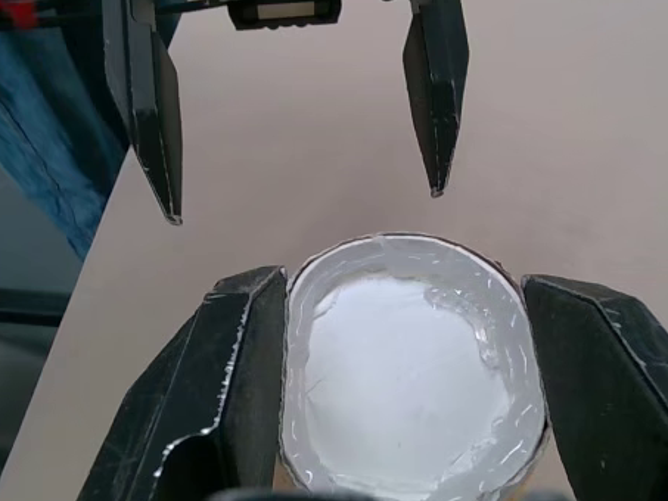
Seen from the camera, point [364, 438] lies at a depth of 10.3 centimetres.
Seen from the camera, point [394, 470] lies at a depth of 9.9 centimetres.
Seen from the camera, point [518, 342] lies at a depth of 10.8 centimetres.
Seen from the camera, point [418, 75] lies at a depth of 17.8 centimetres.
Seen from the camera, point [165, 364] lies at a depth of 7.0 centimetres.
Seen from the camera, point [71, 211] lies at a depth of 95.7 centimetres.
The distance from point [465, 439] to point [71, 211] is 96.9 centimetres.
